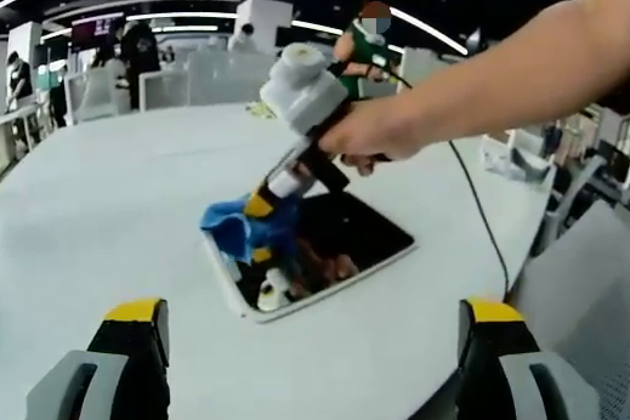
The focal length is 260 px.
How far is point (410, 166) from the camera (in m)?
0.59
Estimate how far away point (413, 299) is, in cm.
23.4
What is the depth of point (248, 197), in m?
0.32
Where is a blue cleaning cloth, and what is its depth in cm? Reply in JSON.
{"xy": [237, 232], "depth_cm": 28.7}
